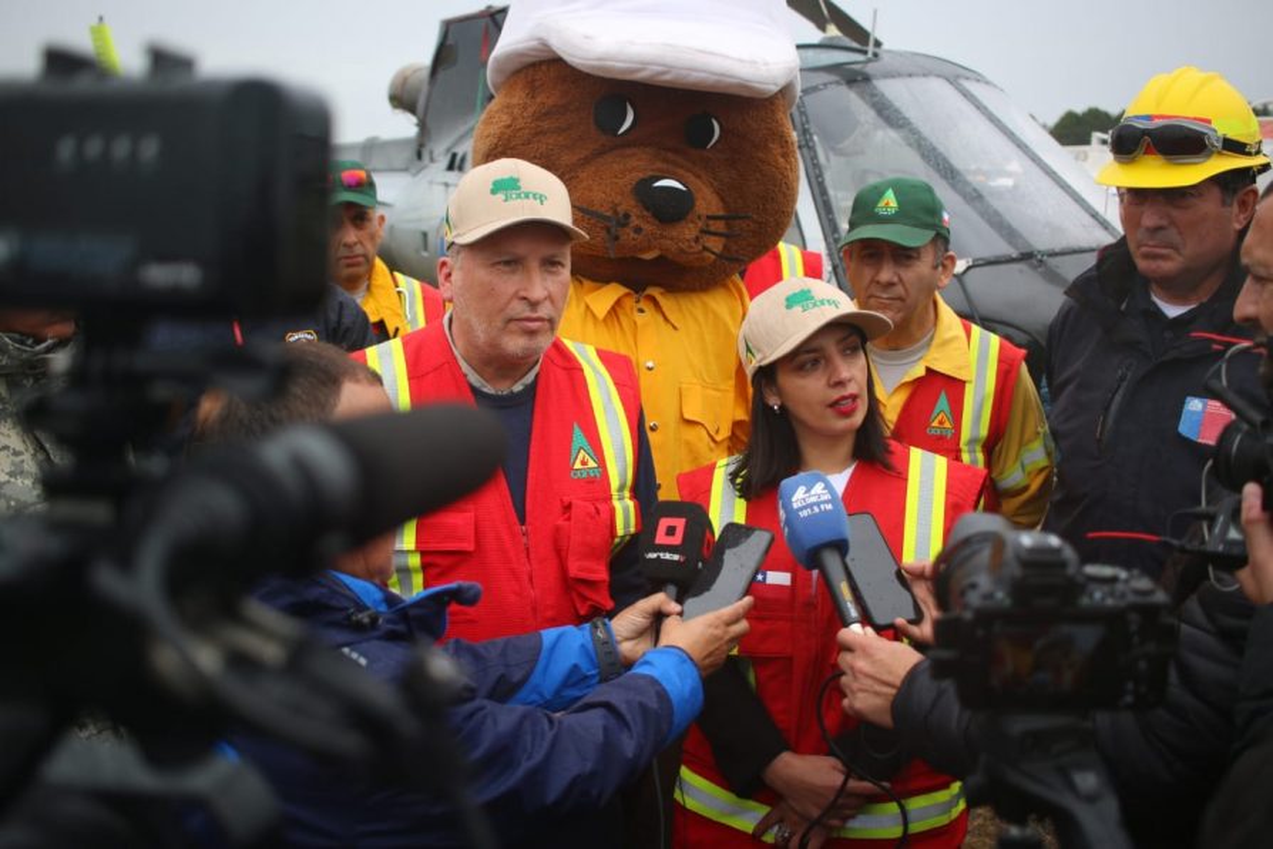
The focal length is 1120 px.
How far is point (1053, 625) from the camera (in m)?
1.328
